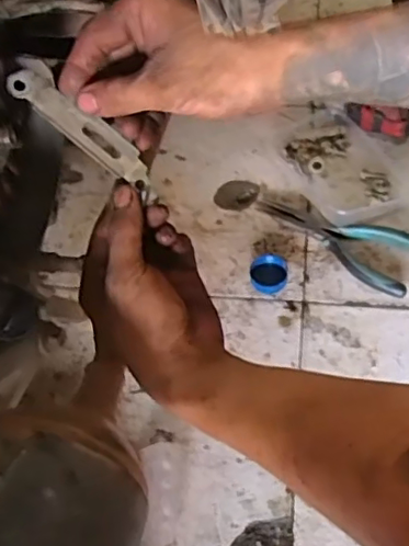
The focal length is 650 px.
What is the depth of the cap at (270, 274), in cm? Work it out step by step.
Edges: (269, 253), (269, 295)
Actual size ≈ 4.4 cm
Size in pixels = 295 - 253 = 42 px
Distance from the camera = focal length × actual size / size in pixels = 650 × 4.4 / 42 = 68.1 cm
